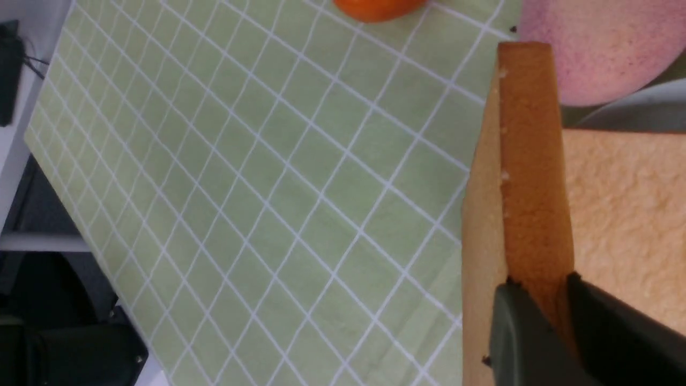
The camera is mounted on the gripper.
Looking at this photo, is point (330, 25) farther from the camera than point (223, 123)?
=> no
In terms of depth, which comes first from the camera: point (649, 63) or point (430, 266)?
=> point (649, 63)
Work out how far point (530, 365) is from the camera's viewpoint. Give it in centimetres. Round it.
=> approximately 8 centimeters
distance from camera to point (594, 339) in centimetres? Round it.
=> approximately 9 centimeters
